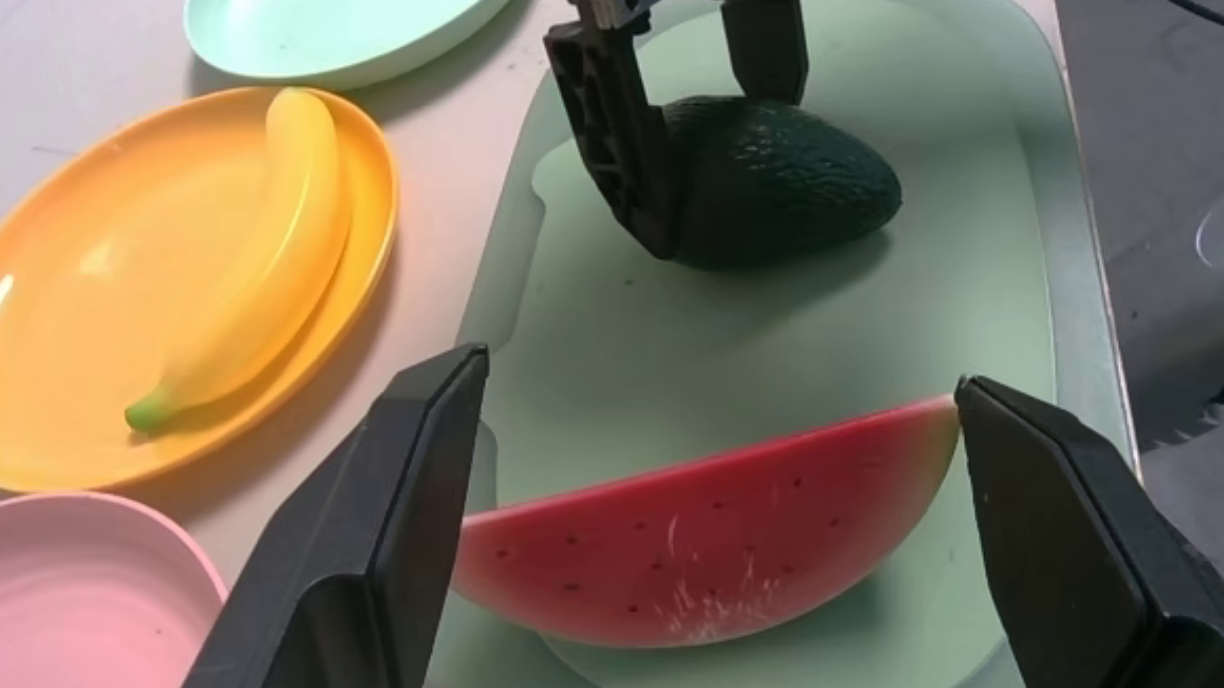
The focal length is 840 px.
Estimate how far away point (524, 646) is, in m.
0.221
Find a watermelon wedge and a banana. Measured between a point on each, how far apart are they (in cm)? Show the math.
Watermelon wedge: at (718, 547), depth: about 17.3 cm
Banana: at (277, 279), depth: about 29.0 cm
Offset in the image plane: about 15.8 cm
Depth offset = 29.0 - 17.3 = 11.7 cm
Distance = sqrt(offset in the image plane^2 + depth offset^2) = sqrt(15.8^2 + 11.7^2) = 19.7 cm
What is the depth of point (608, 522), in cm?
17.0
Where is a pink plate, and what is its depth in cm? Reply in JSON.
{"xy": [98, 596], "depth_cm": 25.4}
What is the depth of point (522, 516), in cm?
17.0
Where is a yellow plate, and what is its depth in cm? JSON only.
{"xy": [93, 269], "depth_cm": 35.1}
